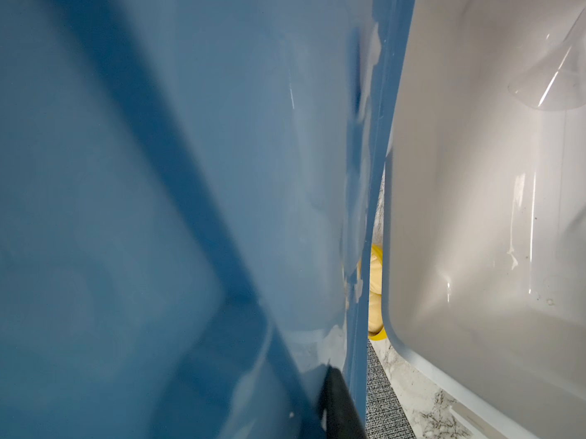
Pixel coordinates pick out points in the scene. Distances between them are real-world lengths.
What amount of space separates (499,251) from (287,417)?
1.030 feet

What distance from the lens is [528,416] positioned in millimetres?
160

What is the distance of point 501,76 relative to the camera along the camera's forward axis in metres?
0.279

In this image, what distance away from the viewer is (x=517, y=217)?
29.2 cm

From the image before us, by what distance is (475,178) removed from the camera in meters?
0.277

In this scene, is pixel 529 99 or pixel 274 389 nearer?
pixel 274 389

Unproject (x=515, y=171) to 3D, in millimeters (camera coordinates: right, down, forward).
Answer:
(234, -47, 289)

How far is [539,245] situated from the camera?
0.291 m

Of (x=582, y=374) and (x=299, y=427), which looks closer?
(x=299, y=427)

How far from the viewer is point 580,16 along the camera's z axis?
262 millimetres

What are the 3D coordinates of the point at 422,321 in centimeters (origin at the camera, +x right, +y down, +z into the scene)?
(12.4, 9.2, 26.1)

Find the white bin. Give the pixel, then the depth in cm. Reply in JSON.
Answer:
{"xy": [446, 274], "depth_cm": 27.6}

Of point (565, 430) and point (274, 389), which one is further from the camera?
point (565, 430)

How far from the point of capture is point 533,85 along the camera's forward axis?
0.286 m

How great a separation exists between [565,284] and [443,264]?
0.393 feet

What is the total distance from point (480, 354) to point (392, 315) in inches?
2.86

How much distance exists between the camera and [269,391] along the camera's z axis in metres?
0.059

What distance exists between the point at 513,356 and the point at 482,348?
2.0 cm
